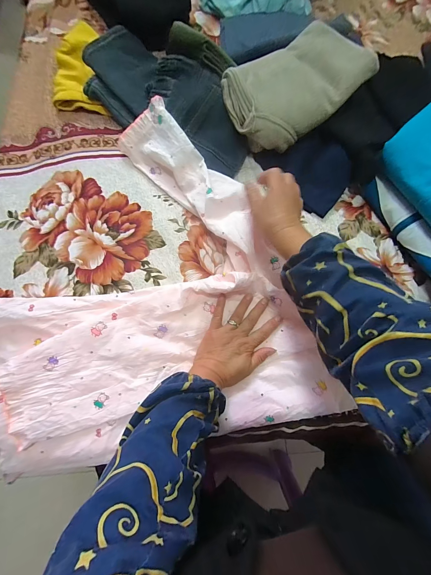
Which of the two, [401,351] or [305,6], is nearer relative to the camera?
[401,351]

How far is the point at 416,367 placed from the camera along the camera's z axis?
0.21 m

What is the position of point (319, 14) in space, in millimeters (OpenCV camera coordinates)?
(261, -686, 648)

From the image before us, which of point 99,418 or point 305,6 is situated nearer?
point 99,418

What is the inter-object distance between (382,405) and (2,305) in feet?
1.67

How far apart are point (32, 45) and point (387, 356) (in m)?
0.93

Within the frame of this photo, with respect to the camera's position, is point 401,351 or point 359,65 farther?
point 359,65

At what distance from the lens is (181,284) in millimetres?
428

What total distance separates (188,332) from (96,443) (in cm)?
20.8

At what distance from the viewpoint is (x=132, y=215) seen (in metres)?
0.48

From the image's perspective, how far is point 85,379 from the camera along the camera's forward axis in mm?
385

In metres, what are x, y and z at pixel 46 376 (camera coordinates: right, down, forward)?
(-0.254, 0.134, 0.388)

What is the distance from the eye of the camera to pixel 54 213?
47.7cm

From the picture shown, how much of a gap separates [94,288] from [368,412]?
41.5 cm

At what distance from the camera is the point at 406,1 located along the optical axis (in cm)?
66.7

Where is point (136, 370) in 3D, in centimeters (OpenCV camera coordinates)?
(-12.4, 13.0, 40.5)

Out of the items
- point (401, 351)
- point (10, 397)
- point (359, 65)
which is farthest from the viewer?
point (359, 65)

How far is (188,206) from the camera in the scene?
0.49 meters

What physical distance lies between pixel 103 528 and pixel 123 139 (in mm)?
559

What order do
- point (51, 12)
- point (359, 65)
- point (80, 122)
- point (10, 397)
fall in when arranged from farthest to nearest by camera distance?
point (51, 12) > point (80, 122) > point (359, 65) > point (10, 397)

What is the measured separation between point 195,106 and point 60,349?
49.1 cm

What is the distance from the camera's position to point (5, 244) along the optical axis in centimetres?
46.6

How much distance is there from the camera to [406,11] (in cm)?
65.4
